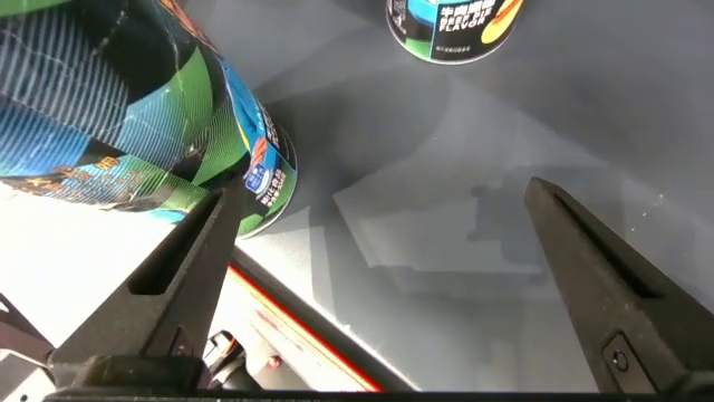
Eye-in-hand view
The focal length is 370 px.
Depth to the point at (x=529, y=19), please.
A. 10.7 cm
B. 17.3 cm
B. 17.3 cm
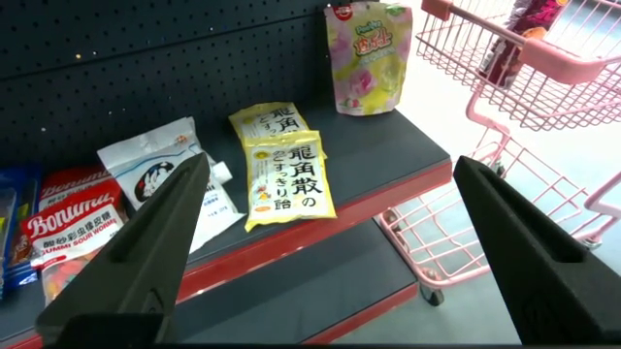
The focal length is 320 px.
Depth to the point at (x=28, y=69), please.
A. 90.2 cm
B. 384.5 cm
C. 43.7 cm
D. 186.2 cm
C. 43.7 cm
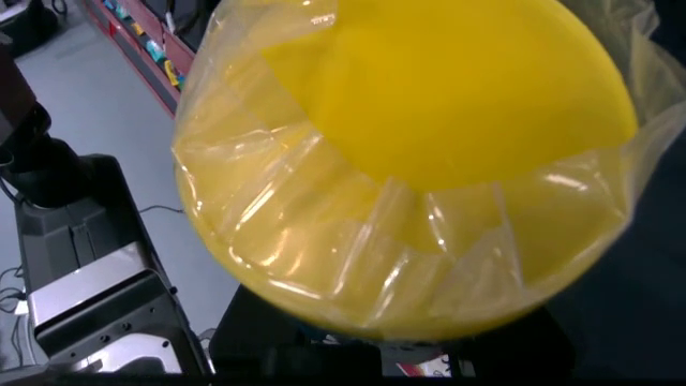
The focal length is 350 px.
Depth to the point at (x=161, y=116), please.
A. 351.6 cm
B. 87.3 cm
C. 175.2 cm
C. 175.2 cm
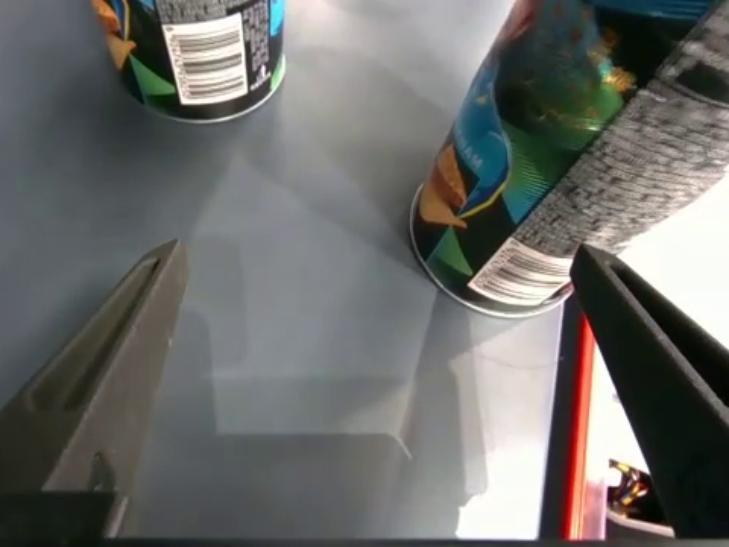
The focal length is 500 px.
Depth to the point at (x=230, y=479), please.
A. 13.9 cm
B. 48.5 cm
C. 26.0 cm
A. 13.9 cm
